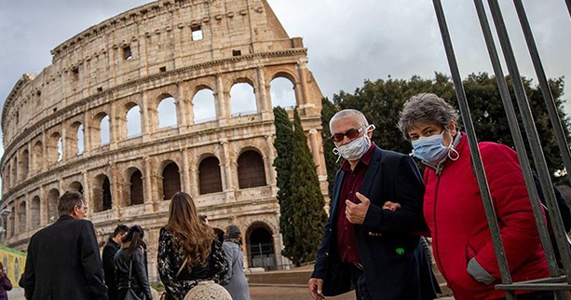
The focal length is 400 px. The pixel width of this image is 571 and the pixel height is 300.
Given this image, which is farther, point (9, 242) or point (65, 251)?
point (9, 242)

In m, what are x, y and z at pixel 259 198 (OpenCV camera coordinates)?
(-1.46, 2.74, 22.64)

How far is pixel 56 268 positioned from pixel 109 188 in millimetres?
26155

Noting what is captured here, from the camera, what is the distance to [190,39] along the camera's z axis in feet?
86.5

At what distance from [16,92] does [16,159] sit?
6217 millimetres

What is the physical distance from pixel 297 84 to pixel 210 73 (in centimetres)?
550

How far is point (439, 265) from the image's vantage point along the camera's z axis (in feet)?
7.43

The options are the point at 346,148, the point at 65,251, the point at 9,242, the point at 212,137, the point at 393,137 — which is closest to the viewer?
the point at 346,148

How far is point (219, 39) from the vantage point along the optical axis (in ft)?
84.8

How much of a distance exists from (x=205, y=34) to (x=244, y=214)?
471 inches

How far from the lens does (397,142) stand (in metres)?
17.6

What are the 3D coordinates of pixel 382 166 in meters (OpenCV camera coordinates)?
(0.64, 0.11, 2.65)

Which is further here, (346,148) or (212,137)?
(212,137)

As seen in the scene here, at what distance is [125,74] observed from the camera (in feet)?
89.4

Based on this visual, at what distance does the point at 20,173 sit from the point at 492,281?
38874 mm

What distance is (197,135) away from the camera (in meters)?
24.2

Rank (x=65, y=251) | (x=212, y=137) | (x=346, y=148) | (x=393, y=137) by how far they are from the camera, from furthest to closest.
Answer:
(x=212, y=137) > (x=393, y=137) > (x=65, y=251) > (x=346, y=148)

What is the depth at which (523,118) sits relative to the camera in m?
1.39

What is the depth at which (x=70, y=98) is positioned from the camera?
96.7 feet

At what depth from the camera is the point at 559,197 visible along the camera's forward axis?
2.57 meters

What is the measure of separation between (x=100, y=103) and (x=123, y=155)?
14.9ft

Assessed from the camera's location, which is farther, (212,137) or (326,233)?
(212,137)

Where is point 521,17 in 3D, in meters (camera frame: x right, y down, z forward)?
(0.88, -0.49, 1.50)
